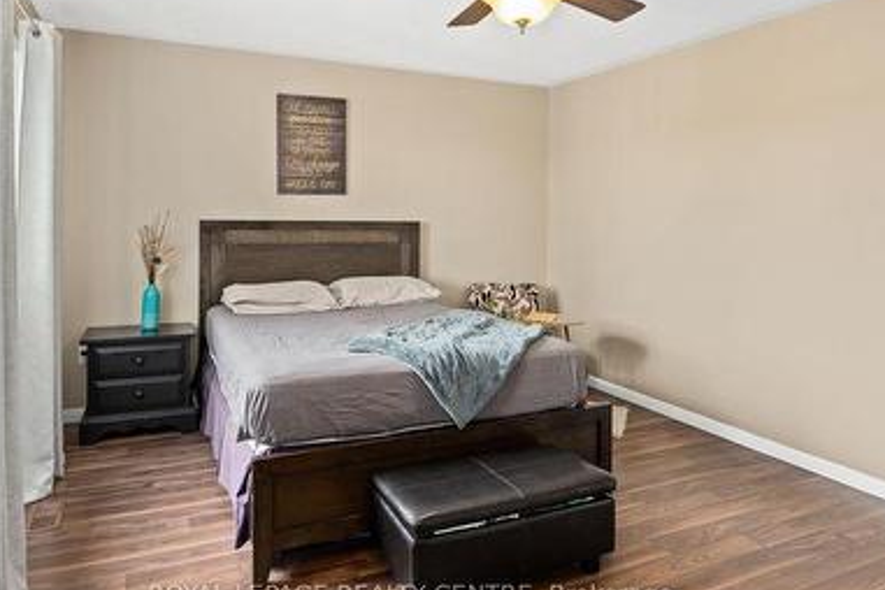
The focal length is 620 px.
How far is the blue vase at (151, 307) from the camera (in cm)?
392.2
